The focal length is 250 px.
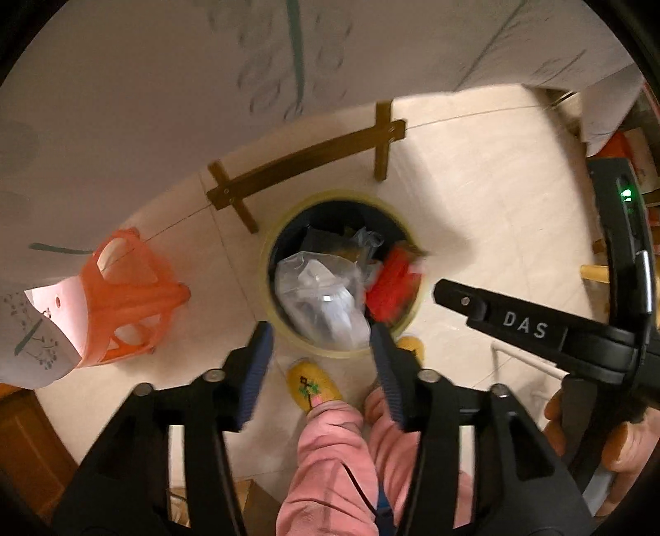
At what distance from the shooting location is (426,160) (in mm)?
568

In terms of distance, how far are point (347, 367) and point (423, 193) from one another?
1.492 ft

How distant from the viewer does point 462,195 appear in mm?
570

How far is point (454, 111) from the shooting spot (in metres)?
0.575

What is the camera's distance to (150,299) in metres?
0.435

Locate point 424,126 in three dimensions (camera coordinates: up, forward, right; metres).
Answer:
(0.352, 0.568, 0.265)

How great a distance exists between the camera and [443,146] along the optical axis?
57.0cm

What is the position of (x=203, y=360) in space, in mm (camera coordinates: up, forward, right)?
(-260, 569, -311)

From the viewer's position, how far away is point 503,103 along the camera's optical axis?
581 mm

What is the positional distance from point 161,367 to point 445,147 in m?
0.984

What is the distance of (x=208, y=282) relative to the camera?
22.48 inches

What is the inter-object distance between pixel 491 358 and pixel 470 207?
42.5cm

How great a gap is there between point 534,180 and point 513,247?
0.858 ft

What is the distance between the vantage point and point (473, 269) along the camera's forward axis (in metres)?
0.570
